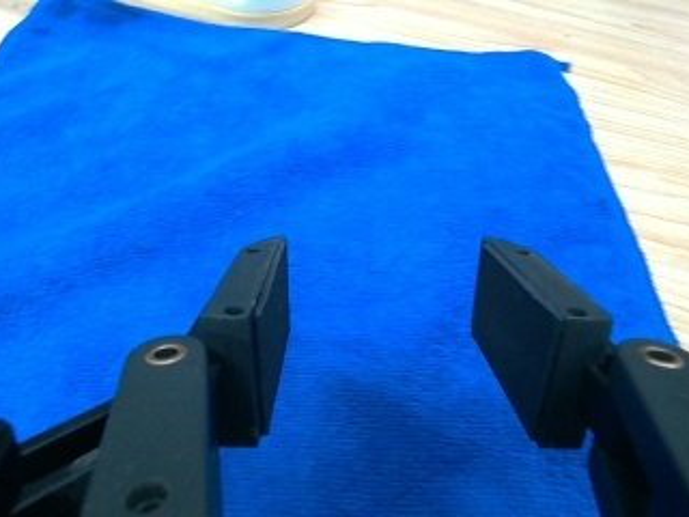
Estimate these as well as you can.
The camera is separated from the point at x=52, y=177 by one hundred eighty-five millimetres.
The camera is separated from the point at x=259, y=31 by two hundred sixty-two millimetres.
The camera is separated from the point at x=24, y=52 by two hundred thirty-seven millimetres.
The camera is separated from the point at x=354, y=332 by one hundred fifty millimetres.
The camera is separated from the point at x=39, y=272 by one hundred fifty-eight millimetres.
The camera is separated from the point at x=240, y=119 by two hundred twelve millimetres.
The point at x=352, y=177 has a depth from the camera of one hundred ninety-one millimetres.
